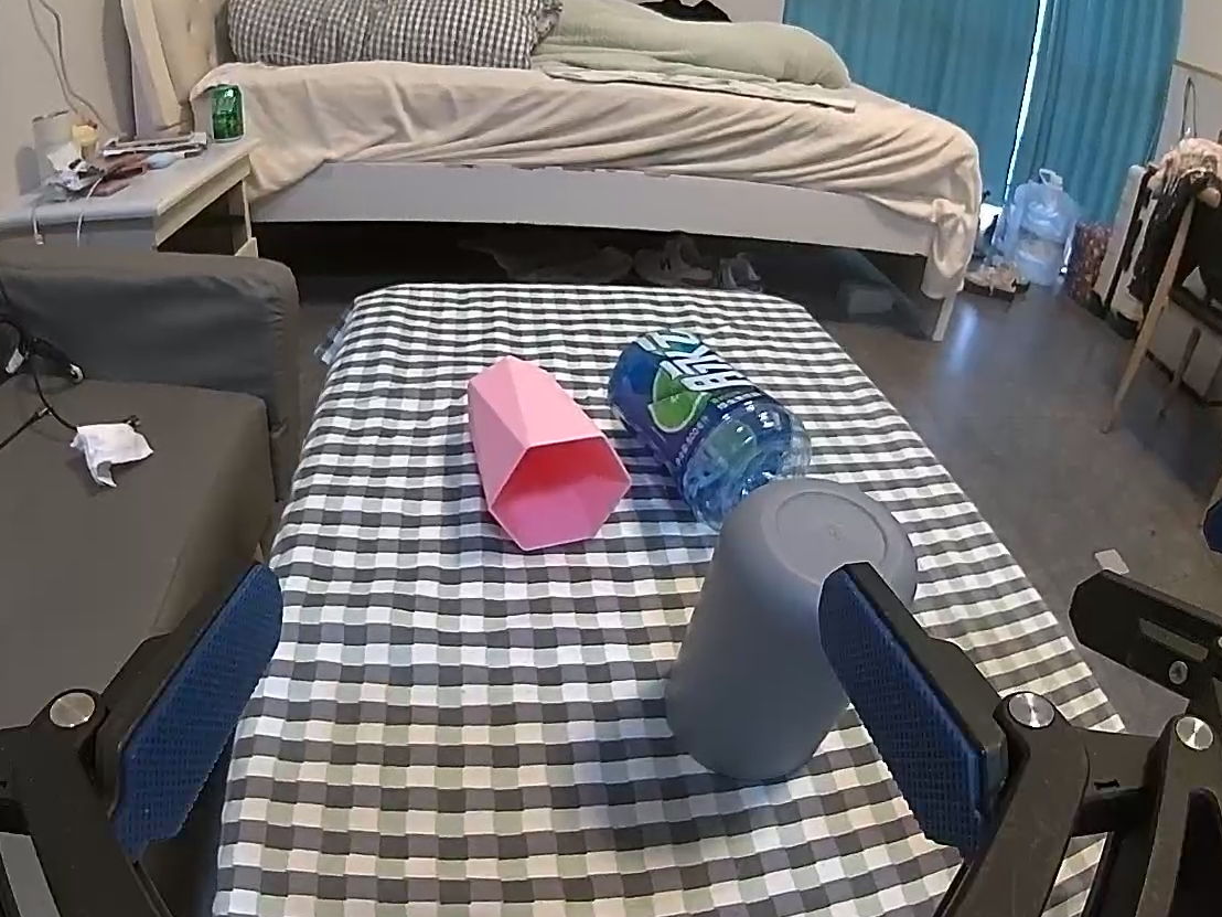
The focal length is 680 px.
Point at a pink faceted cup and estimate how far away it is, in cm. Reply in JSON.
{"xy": [546, 466], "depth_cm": 30.3}
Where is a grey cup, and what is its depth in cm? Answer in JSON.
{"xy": [779, 631], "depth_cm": 18.2}
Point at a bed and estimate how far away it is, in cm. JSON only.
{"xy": [574, 116], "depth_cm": 142.7}
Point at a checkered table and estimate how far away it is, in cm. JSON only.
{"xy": [518, 724], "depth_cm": 23.9}
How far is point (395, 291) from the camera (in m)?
0.564
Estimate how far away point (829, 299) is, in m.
1.896
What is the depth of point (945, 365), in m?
1.614
